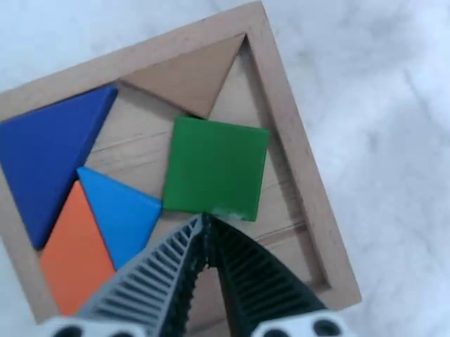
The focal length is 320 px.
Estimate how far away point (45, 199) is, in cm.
10.7
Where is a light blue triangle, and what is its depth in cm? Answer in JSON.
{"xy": [123, 210], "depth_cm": 10.8}
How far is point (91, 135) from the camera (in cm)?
10.7
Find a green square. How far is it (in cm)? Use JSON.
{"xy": [214, 168], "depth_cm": 10.9}
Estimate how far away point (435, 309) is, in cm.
12.4
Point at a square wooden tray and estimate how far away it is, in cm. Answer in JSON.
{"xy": [288, 126], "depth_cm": 10.8}
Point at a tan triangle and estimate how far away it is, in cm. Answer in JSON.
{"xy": [190, 74], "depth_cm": 10.5}
